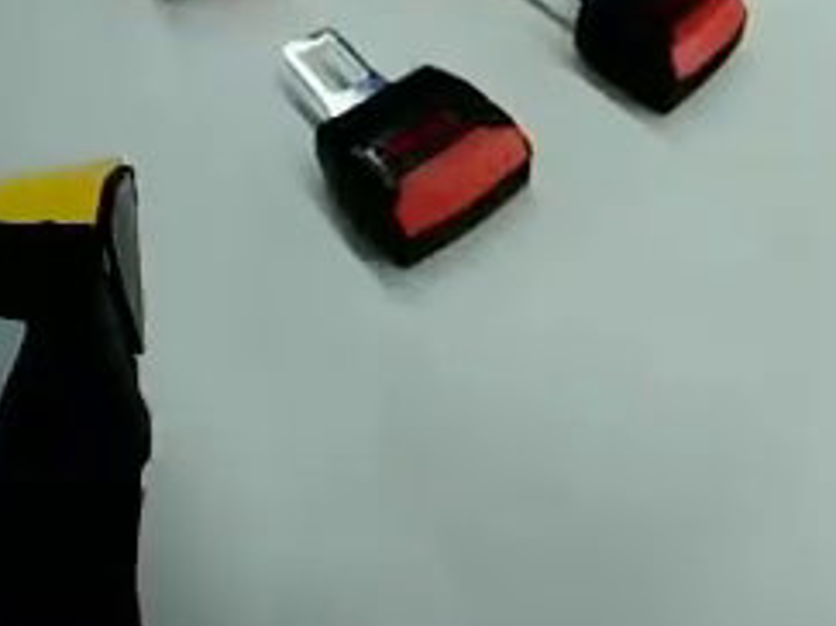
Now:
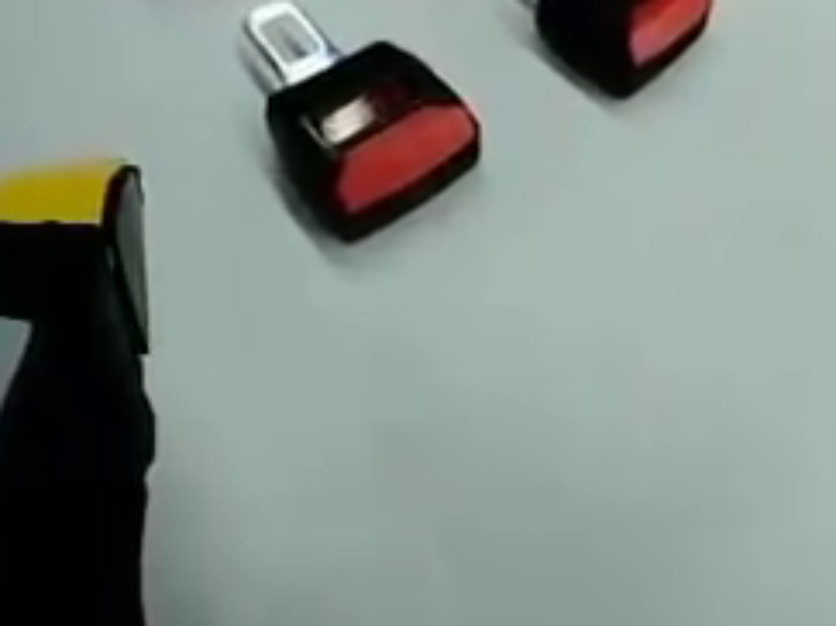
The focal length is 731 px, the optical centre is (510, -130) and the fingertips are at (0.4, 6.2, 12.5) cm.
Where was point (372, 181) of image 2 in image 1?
[430, 206]
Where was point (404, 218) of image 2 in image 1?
[458, 241]
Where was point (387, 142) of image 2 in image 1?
[442, 167]
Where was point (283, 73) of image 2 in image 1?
[329, 103]
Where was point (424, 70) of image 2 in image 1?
[475, 93]
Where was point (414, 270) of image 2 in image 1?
[463, 291]
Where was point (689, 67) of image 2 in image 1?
[727, 81]
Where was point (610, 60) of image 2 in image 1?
[651, 76]
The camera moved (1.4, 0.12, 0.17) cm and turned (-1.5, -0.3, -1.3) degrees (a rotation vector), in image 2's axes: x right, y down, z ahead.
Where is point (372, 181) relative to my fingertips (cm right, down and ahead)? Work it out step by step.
Same point in image 1: (430, 206)
Lens distortion: large, but it has little effect on this depth
With the camera's turn undone = (430, 206) rotated by (1.5, 0.3, 1.3) degrees = (427, 181)
Parallax in x = 427 − 372 = 55 px
Pixels from centre = 427 − 510 = -83 px
Depth = (focal length × move right − pixels from centre × move ahead) ÷ parallax = (731 × 1.4 − (-83) × 0.17) ÷ 55 = (1023.4 − (-14.11)) ÷ 55 = 1037.51 ÷ 55 = 18.9 cm
Right of the camera ≈ -3.8 cm
Down from the camera ≈ 8.7 cm
From the fingertips = (right, down, depth) − fingertips = (-3.8, 8.7, 18.9) − (0.4, 6.2, 12.5) = (-4.2, 2.5, 6.4) cm
Between the fingers? no
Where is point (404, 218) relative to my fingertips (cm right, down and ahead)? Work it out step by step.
Same point in image 1: (458, 241)
Lens distortion: too large to triangulate
Depth by eye ≈ 19.3 cm
Right of the camera ≈ -3.1 cm
Down from the camera ≈ 10.1 cm
From the fingertips = (right, down, depth) − fingertips = (-3.1, 10.1, 19.3) − (0.4, 6.2, 12.5) = (-3.5, 3.9, 6.8) cm
Between the fingers? no
